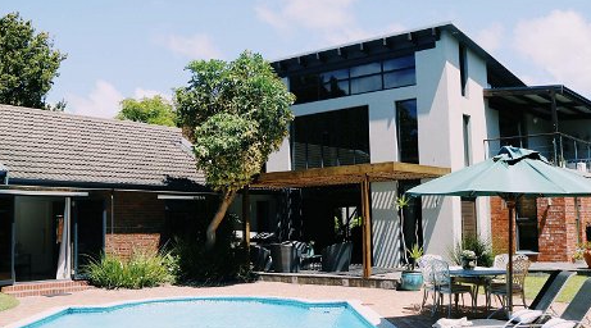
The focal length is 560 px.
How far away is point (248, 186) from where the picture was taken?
17.8 metres

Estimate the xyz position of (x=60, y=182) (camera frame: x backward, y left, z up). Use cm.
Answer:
(-1554, 646, -51)

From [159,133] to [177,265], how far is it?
685 centimetres

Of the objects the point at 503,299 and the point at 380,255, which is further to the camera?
the point at 380,255

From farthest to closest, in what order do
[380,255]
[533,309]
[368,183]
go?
1. [380,255]
2. [368,183]
3. [533,309]

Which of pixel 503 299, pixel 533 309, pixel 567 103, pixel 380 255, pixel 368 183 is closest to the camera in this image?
pixel 533 309

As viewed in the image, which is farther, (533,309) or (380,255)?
(380,255)

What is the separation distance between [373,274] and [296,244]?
9.76 feet

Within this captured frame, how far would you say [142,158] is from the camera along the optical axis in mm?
19245

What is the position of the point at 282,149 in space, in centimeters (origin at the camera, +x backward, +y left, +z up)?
(-2271, 52, 59)

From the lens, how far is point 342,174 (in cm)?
1600

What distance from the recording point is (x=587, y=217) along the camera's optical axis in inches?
777

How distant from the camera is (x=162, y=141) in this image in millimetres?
21529

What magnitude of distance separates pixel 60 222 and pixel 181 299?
318 inches

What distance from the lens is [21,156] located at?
52.0 ft

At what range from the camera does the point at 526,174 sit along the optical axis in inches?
327

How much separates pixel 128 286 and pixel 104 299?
1.94 meters

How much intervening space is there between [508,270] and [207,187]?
1214cm

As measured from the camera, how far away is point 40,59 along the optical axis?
3140cm

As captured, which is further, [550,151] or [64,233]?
[550,151]

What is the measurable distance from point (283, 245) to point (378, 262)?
377 centimetres

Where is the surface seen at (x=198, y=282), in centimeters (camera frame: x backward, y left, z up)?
(-1693, 293, -356)

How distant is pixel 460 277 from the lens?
10447 mm
